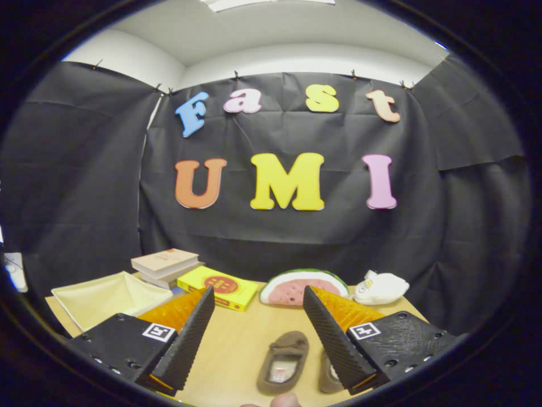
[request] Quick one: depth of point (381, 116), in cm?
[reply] 77.7cm
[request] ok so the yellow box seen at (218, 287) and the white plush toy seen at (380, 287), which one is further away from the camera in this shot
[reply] the yellow box
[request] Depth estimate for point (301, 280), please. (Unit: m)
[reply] 0.523m
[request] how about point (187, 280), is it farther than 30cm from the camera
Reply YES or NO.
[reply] YES
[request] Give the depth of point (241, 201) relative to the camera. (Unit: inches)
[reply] 35.5in
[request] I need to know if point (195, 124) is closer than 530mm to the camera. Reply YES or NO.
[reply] NO
